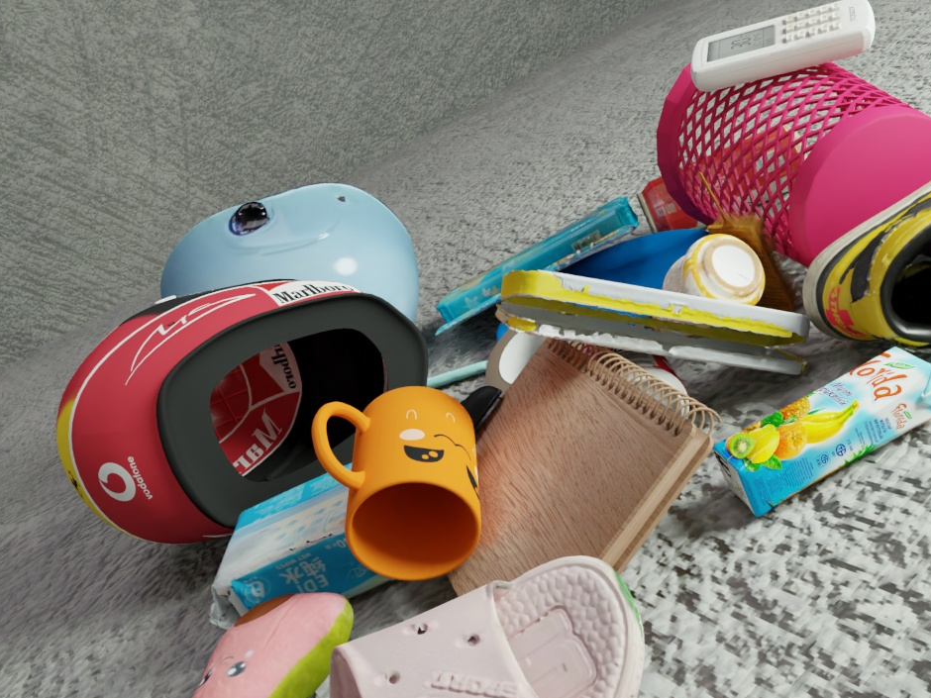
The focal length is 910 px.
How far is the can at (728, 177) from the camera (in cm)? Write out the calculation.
Edges: (657, 147), (799, 176)
Physical span: about 14.9 cm
Apparent span = sqrt((799 - 657)^2 + (176 - 147)^2) = 145 px
Depth = focal length * physical span / apparent span = 910 * 14.9 / 145 = 93.5 cm
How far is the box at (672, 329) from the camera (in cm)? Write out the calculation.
Edges: (501, 293), (799, 343)
Physical span: about 19.7 cm
Apparent span = sqrt((799 - 501)^2 + (343 - 293)^2) = 302 px
Depth = focal length * physical span / apparent span = 910 * 19.7 / 302 = 59.4 cm
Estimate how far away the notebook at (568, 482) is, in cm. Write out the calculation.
Edges: (605, 348), (457, 594)
Physical span: about 17.2 cm
Apparent span = sqrt((605 - 457)^2 + (594 - 348)^2) = 287 px
Depth = focal length * physical span / apparent span = 910 * 17.2 / 287 = 54.5 cm
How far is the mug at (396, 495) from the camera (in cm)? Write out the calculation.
Edges: (401, 387), (401, 581)
Physical span: about 11.8 cm
Apparent span = 581 - 387 = 194 px
Depth = focal length * physical span / apparent span = 910 * 11.8 / 194 = 55.4 cm
